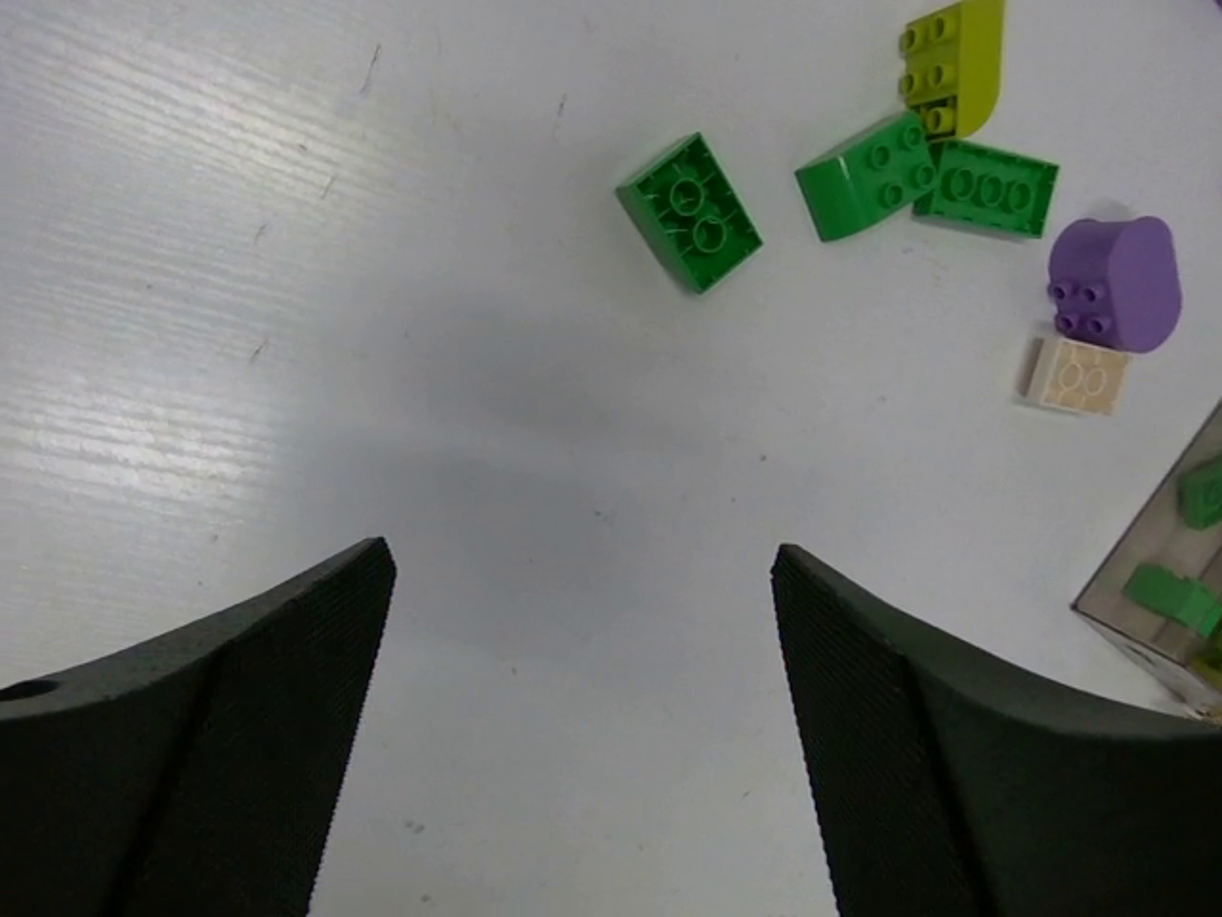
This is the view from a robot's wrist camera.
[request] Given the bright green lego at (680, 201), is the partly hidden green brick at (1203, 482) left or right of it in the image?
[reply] right
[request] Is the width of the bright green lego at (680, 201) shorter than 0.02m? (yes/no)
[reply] no
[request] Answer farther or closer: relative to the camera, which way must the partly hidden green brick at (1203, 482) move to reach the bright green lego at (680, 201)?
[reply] closer
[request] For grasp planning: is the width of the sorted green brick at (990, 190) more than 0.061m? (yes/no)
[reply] no
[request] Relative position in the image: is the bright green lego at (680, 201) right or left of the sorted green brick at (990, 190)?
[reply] left
